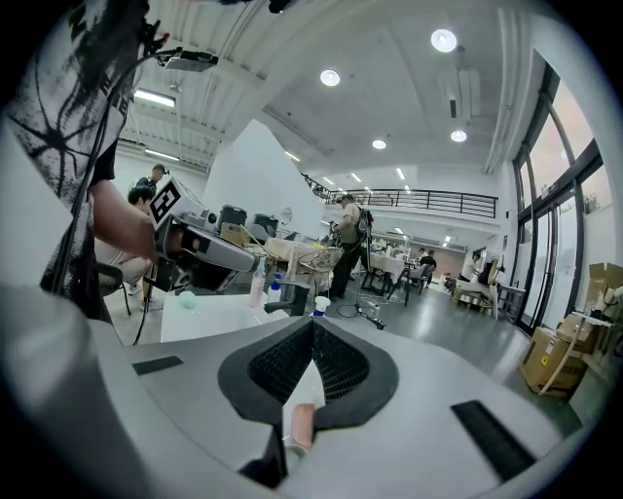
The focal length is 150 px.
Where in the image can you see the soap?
(303, 424)

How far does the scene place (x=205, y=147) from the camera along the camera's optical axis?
3.17 meters

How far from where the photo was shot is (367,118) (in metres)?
4.27

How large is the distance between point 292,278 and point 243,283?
75.5 centimetres

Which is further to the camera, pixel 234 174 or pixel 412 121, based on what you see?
pixel 412 121

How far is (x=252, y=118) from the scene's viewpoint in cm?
172.9

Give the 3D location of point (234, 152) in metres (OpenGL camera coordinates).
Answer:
(-1.716, 1.998, -2.672)

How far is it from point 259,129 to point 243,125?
63.64 inches

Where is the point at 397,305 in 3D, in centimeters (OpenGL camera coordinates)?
(139.8, -100.9, -215.3)

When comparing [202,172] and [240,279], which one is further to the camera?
[202,172]

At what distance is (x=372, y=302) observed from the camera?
2.10 metres

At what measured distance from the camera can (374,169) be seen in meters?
6.28

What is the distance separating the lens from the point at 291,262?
4.879 ft

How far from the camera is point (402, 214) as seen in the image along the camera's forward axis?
5131 millimetres

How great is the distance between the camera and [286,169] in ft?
13.77

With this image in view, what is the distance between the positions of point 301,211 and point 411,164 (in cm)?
495.1

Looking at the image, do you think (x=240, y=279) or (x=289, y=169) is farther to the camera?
(x=289, y=169)

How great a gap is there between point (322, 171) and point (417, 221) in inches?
228.77
